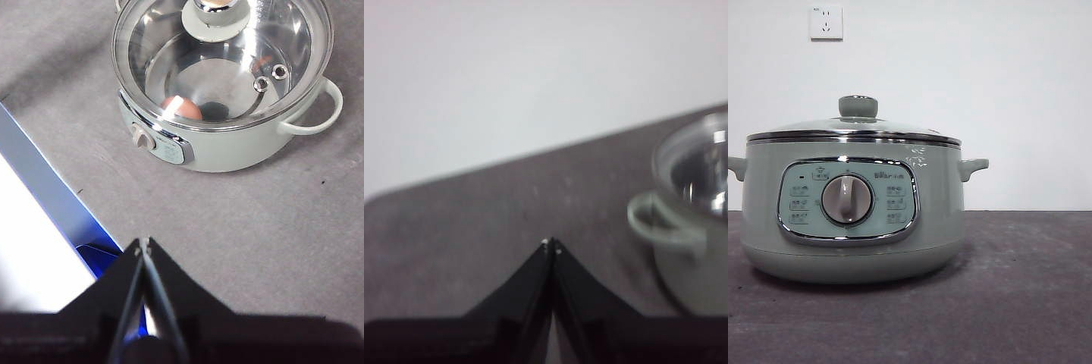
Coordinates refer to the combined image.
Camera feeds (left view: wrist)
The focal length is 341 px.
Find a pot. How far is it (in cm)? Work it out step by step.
Pixel: (229, 148)
Edges: (119, 86), (337, 86)
Size in the image = 337 - 119 = 218 px
True size ~ 23.0 cm
Depth = focal length * true size / size in the image = 341 * 23.0 / 218 = 36.0 cm
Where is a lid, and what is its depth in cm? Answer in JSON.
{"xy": [221, 60], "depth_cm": 48.3}
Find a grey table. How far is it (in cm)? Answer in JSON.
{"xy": [260, 235], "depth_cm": 43.5}
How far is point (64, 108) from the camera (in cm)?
54.6
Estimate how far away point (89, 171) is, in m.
0.502
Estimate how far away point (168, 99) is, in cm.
45.7
